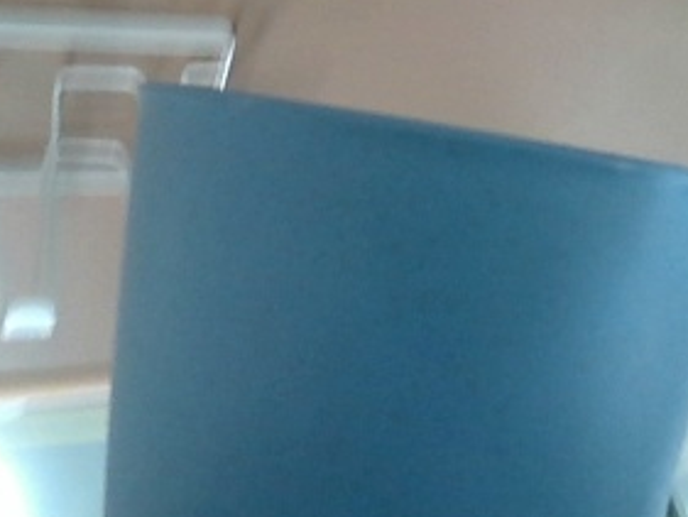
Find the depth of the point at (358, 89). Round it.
23 inches
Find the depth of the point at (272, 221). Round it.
4 inches
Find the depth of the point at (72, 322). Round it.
30 inches
